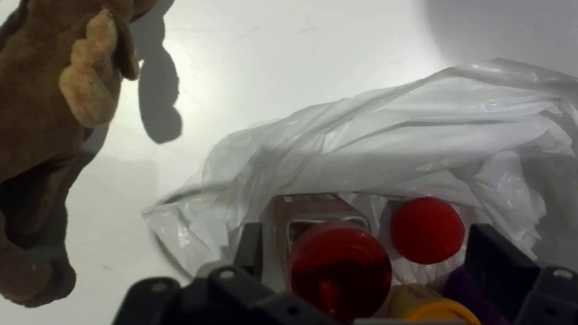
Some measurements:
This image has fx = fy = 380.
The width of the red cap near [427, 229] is 0.044 m.
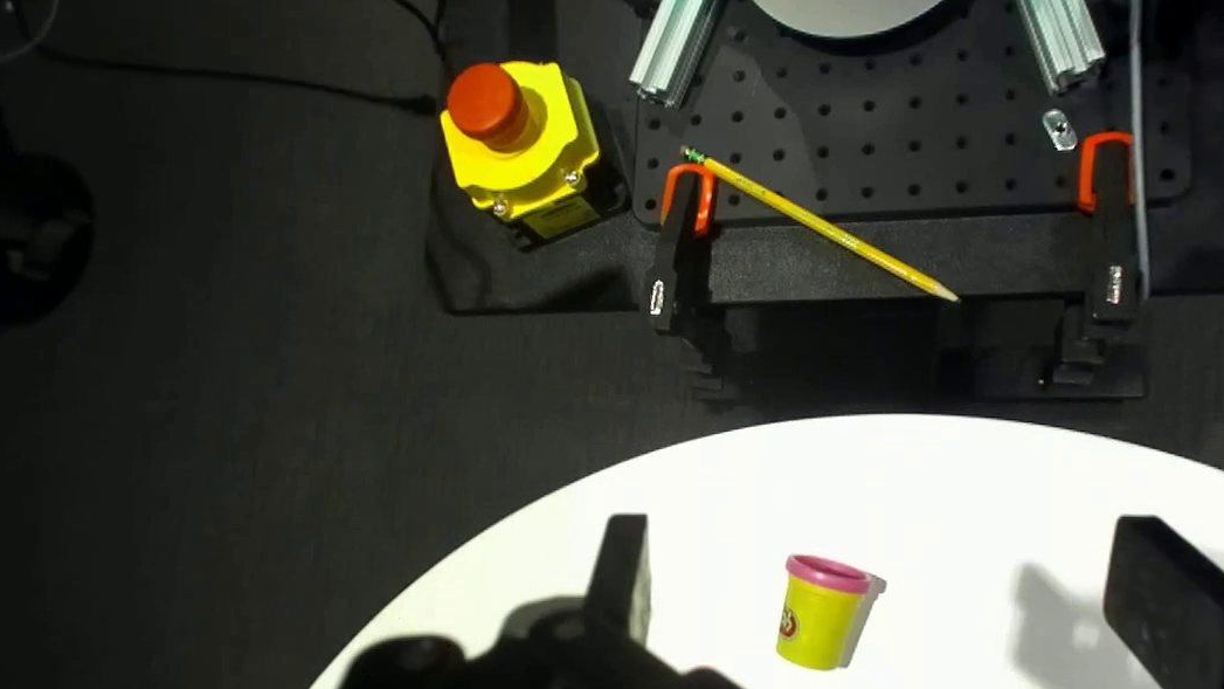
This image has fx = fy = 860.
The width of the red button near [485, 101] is 0.045 m.
